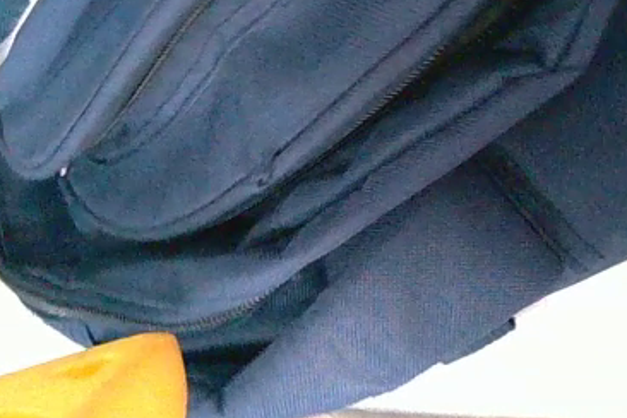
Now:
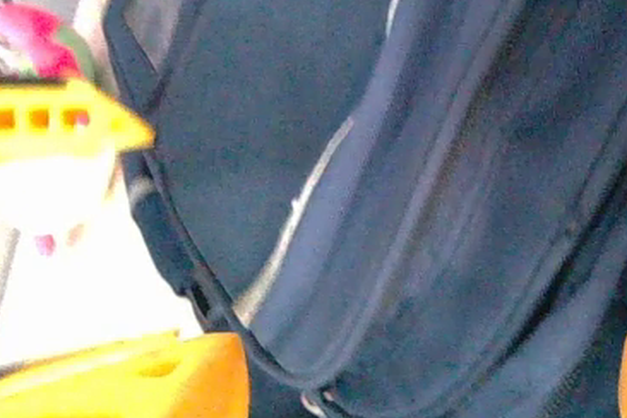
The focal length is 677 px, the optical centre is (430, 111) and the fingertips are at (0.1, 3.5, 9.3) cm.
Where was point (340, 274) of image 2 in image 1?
[64, 87]
